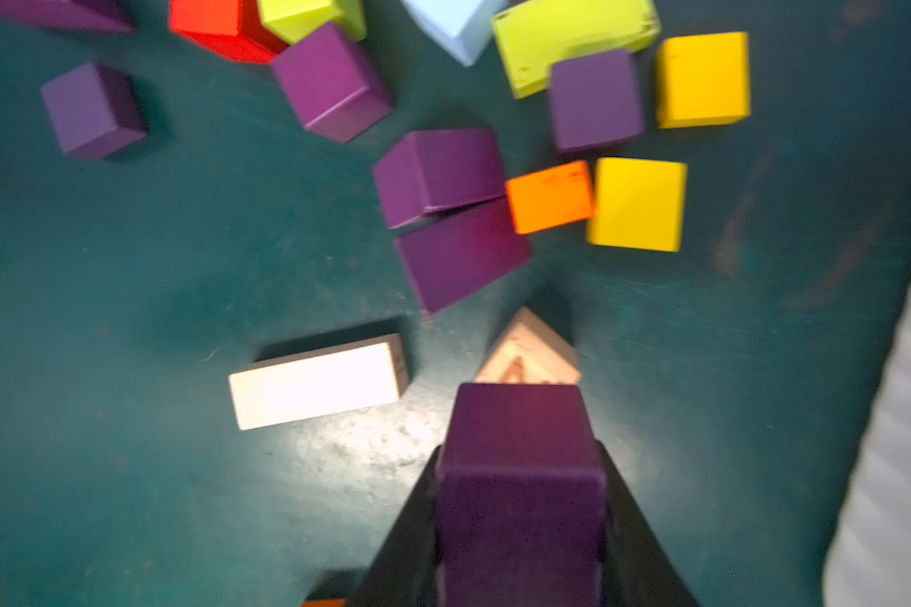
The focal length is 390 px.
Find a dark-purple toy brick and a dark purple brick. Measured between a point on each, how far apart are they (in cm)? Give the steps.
Dark-purple toy brick: at (595, 86), depth ≈ 14.1 cm
Dark purple brick: at (459, 254), depth ≈ 15.2 cm
Difference across the image ≈ 7.5 cm
Depth difference = 15.2 − 14.1 = 1.1 cm
Distance = √(difference across the image² + depth difference²) = √(7.5² + 1.1²) = 7.6 cm
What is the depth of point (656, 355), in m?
0.172
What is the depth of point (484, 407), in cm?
8.5
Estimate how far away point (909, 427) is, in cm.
14.0
